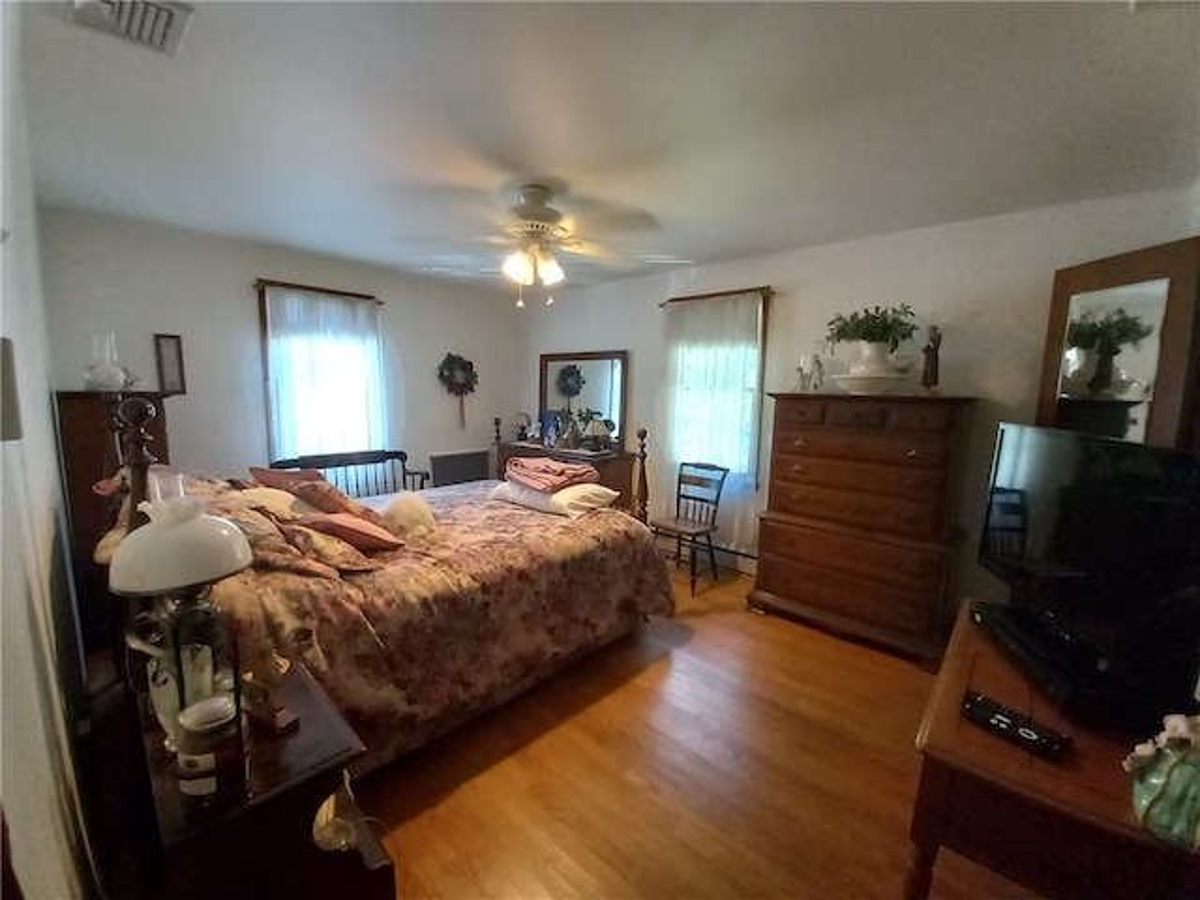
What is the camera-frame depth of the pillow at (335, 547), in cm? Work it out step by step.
Edges: (280, 525), (378, 567)
Physical size across the line of sight ≈ 39.6 cm
Apparent size = √((378 - 280)² + (567 - 525)²) = 107 px
Focal length ≈ 480 px
Depth = focal length × physical size / apparent size = 480 × 39.6 / 107 = 177.6 cm
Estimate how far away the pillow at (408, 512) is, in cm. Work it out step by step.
Edges: (394, 496), (432, 530)
Physical size across the line of sight ≈ 24.7 cm
Apparent size = √((432 - 394)² + (530 - 496)²) = 51 px
Depth = focal length × physical size / apparent size = 480 × 24.7 / 51 = 232.5 cm
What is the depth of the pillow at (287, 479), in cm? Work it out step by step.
Edges: (251, 475), (326, 479)
Physical size across the line of sight ≈ 34.4 cm
Apparent size = √((326 - 251)² + (479 - 475)²) = 75 px
Depth = focal length × physical size / apparent size = 480 × 34.4 / 75 = 220.2 cm
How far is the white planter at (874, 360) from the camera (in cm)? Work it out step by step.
Edges: (849, 367), (894, 367)
Physical size across the line of sight ≈ 25.3 cm
Apparent size = 894 - 849 = 45 px
Depth = focal length × physical size / apparent size = 480 × 25.3 / 45 = 269.9 cm
